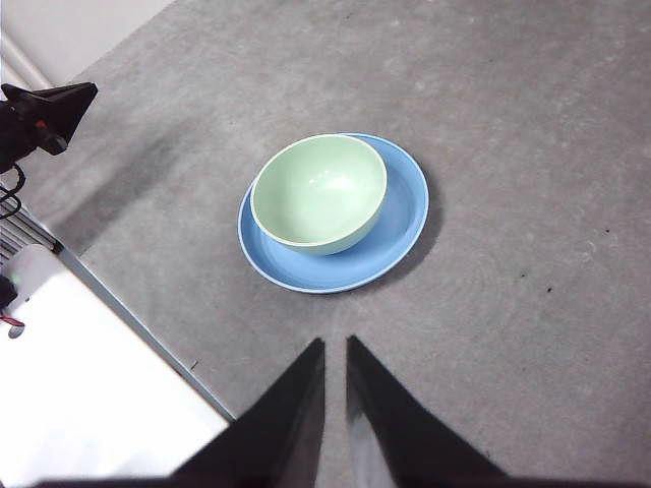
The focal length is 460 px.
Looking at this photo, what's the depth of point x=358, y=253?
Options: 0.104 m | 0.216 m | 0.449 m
0.449 m
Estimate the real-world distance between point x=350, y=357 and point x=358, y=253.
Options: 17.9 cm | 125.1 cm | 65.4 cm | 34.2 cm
34.2 cm
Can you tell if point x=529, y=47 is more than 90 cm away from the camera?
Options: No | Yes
No
